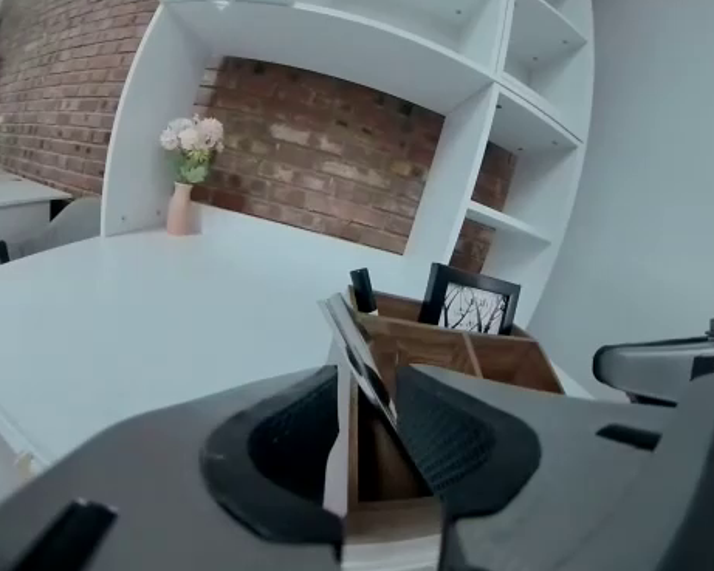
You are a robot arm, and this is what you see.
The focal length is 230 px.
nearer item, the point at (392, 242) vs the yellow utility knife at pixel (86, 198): not visible
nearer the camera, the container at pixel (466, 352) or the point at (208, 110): the container at pixel (466, 352)
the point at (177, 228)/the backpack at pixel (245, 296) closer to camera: not in frame
